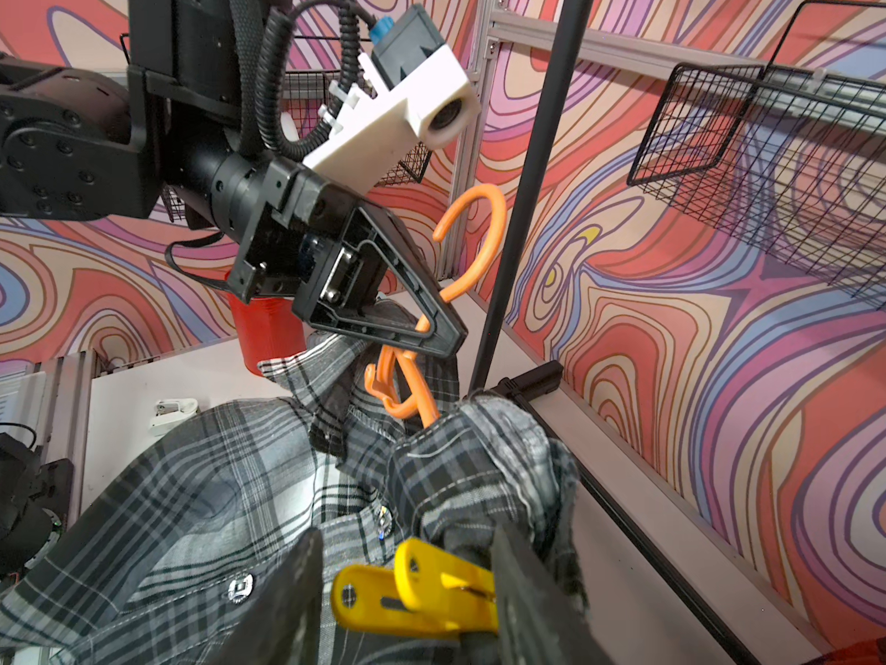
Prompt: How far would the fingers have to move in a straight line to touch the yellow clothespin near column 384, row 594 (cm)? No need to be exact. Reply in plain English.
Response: 2 cm.

